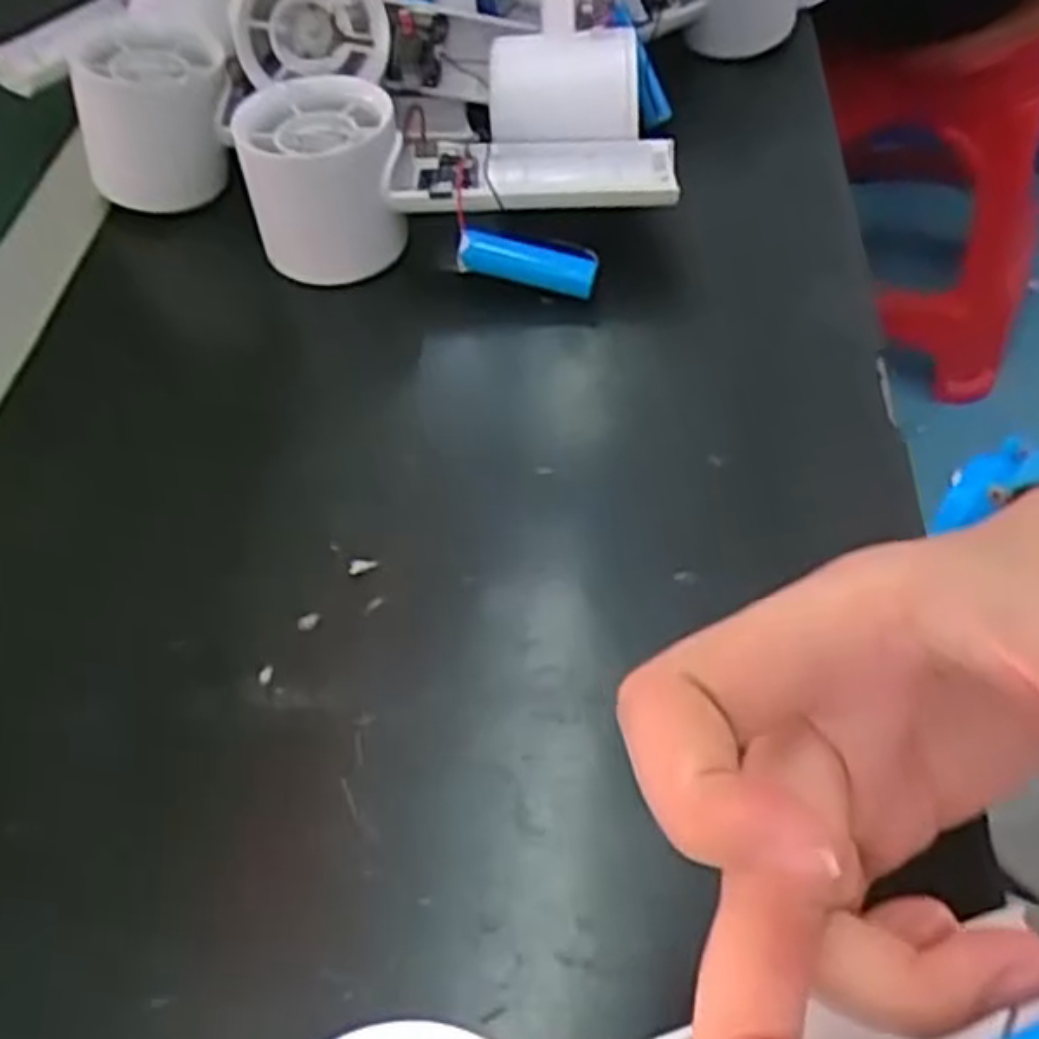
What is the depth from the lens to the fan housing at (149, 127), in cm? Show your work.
Opposite edges: (152, 17), (152, 214)
Physical size across the view ≈ 7.8 cm
Size in pixels = 214 − 17 = 197 px
Focal length ≈ 1100 px
Distance = focal length × physical size / size in pixels = 1100 × 7.8 / 197 = 43.6 cm
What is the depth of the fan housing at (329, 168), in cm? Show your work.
Opposite edges: (319, 75), (319, 286)
Physical size across the view ≈ 7.8 cm
Size in pixels = 286 − 75 = 211 px
Distance = focal length × physical size / size in pixels = 1100 × 7.8 / 211 = 40.7 cm
